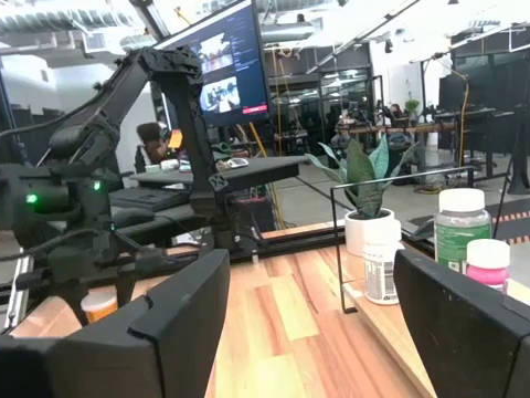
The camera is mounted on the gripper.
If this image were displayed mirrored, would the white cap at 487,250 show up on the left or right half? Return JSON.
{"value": "left"}
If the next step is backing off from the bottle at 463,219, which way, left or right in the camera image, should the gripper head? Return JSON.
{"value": "left"}
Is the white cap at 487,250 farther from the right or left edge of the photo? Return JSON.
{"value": "left"}
